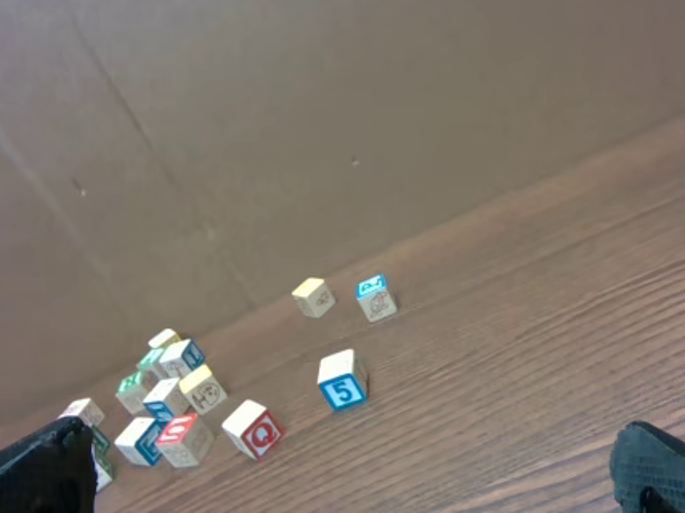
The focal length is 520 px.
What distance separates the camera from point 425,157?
590 millimetres

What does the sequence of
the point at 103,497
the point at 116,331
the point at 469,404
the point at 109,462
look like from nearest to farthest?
the point at 469,404
the point at 103,497
the point at 109,462
the point at 116,331

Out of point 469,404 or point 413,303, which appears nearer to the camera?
point 469,404

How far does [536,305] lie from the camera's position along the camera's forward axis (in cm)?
40.6

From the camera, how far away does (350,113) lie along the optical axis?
1.864 feet

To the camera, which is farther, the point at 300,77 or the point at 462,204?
the point at 462,204

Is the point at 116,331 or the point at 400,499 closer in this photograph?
the point at 400,499

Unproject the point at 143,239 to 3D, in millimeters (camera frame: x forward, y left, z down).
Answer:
(628, 235, -20)

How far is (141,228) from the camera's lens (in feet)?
2.042

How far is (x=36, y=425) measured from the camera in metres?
0.661

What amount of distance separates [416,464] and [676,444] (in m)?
0.271

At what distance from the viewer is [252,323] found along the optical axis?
0.626m

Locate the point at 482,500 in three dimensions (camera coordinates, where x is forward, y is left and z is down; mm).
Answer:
(285, -78, 136)

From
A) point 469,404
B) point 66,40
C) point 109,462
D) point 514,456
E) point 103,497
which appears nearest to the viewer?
point 514,456

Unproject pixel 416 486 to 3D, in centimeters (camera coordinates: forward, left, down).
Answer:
(31.5, -4.5, 14.0)

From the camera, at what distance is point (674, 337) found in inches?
12.44

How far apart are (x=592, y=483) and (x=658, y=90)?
49.0 centimetres

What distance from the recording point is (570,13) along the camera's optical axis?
53.3cm

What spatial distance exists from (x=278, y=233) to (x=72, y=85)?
0.872 ft

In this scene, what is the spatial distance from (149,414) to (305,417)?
21.2cm

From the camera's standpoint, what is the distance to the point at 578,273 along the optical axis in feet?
1.368

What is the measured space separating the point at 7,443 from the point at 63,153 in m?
0.367

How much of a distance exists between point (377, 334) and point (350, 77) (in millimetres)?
273
